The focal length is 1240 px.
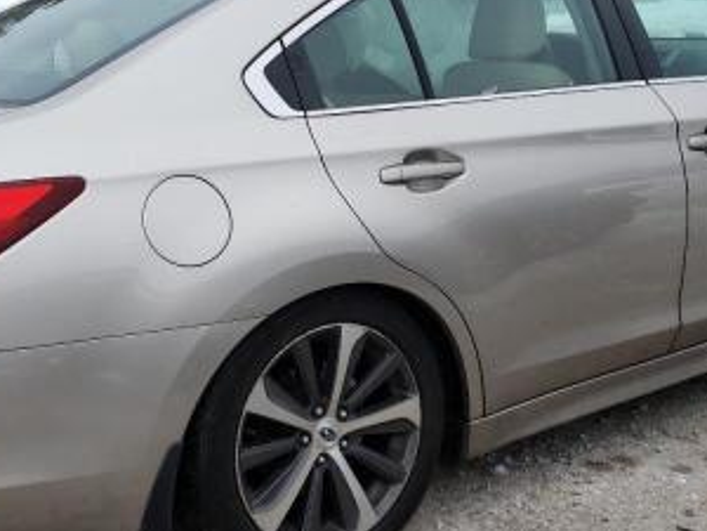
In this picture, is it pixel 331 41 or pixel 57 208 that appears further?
pixel 331 41

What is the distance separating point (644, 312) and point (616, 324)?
11cm

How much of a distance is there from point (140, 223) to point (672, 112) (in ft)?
5.33

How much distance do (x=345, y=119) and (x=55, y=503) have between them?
3.41ft

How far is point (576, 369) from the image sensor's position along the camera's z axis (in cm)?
324

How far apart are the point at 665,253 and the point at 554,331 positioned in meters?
0.43

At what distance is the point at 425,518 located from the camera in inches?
127

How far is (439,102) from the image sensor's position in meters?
2.96

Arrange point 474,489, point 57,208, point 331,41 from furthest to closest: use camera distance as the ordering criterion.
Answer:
point 474,489, point 331,41, point 57,208

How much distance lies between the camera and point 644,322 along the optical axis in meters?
3.34

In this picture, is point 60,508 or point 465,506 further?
point 465,506

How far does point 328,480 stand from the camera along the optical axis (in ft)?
9.31

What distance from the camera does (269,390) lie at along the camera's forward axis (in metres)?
2.67

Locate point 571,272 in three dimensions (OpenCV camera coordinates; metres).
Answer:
(0.55, 0.02, 3.11)

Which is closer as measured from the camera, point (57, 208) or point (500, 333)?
point (57, 208)

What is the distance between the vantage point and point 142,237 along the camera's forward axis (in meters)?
2.43

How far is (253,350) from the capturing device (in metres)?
2.59

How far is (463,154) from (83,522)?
119cm

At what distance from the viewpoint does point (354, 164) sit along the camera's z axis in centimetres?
273

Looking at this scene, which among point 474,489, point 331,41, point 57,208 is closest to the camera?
point 57,208

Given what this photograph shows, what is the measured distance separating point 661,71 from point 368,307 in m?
1.25

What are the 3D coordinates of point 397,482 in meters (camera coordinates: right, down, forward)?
(0.10, 0.51, 2.94)

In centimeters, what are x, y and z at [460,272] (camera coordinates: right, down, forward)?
(25, 2, 288)
